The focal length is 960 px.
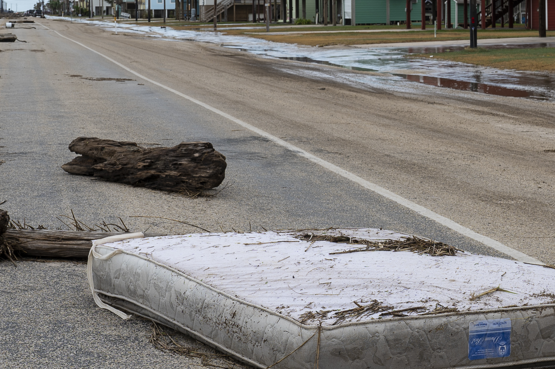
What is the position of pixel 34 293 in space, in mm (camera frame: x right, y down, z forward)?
(-1323, 590, 5227)

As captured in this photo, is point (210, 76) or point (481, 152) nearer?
point (481, 152)

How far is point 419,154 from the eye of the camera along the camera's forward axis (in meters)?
10.6

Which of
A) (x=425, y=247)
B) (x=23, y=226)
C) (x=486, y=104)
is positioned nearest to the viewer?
(x=425, y=247)

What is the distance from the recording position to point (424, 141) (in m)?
11.7

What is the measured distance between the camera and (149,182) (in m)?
8.23

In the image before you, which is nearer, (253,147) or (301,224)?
(301,224)

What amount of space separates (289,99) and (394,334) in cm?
1324

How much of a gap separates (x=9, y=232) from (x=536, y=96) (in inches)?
539

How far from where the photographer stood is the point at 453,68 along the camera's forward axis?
83.7 ft

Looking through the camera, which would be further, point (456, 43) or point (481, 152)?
point (456, 43)

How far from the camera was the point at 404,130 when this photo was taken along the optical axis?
12.7 m

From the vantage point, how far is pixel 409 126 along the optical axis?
519 inches

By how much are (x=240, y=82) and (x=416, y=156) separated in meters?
10.7

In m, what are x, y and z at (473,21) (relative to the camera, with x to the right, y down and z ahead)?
(6.75, -5.64, 33.19)

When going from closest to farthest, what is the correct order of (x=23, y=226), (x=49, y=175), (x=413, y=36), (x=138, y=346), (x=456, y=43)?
(x=138, y=346) → (x=23, y=226) → (x=49, y=175) → (x=456, y=43) → (x=413, y=36)

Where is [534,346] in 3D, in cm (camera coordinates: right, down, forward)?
(108, 68, 418)

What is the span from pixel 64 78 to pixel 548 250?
15876mm

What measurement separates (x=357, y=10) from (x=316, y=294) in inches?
2618

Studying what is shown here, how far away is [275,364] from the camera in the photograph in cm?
398

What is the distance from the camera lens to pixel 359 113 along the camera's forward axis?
14.8 metres

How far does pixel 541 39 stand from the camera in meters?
40.7

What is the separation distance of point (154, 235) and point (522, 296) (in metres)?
2.70
